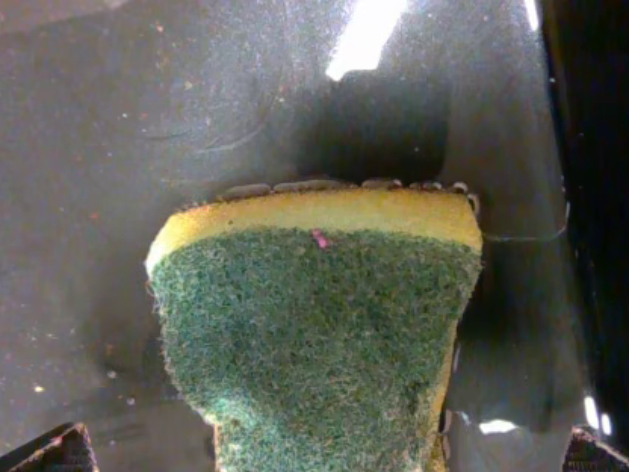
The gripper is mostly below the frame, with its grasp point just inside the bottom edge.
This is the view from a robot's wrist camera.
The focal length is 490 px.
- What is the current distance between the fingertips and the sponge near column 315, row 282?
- 3 cm
